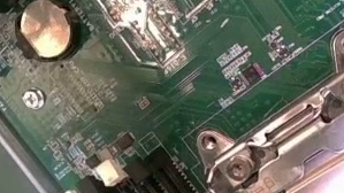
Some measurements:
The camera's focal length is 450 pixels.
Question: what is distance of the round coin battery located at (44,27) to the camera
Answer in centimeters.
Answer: 15.6cm

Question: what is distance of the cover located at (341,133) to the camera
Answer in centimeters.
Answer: 14.0cm

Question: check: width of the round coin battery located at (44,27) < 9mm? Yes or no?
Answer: no

